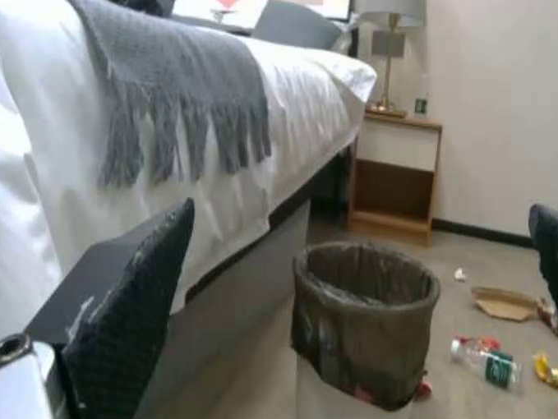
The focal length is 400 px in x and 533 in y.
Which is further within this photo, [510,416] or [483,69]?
[483,69]

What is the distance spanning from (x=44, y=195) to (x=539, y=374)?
42.88 inches

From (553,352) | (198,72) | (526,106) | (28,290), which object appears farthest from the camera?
(526,106)

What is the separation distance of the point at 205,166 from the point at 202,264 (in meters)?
0.131

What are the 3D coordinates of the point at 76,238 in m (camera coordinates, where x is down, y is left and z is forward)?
(0.020, 0.182, 0.377)

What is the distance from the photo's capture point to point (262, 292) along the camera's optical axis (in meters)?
1.082

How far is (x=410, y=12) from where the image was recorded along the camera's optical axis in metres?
1.713

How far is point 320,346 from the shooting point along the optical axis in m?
0.596

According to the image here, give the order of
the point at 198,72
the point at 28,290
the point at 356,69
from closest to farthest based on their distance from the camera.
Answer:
1. the point at 28,290
2. the point at 198,72
3. the point at 356,69

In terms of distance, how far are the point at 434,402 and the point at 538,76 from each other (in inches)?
58.62

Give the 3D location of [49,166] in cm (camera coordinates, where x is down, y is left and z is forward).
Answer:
(-2.8, 19.5, 35.7)

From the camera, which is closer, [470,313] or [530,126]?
[470,313]

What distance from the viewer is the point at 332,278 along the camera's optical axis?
782mm

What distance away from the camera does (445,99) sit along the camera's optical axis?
6.238 feet

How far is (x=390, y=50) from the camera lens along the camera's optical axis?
1927mm

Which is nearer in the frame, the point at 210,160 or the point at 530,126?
the point at 210,160

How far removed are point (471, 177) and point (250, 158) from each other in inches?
61.39

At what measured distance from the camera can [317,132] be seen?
1.170 meters

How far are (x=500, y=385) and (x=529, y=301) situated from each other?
440 millimetres

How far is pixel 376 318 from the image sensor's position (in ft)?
1.834

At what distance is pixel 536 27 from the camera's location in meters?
1.734

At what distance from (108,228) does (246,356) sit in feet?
1.903

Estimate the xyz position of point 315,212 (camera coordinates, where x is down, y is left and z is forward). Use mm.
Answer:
(9, -183, 1969)
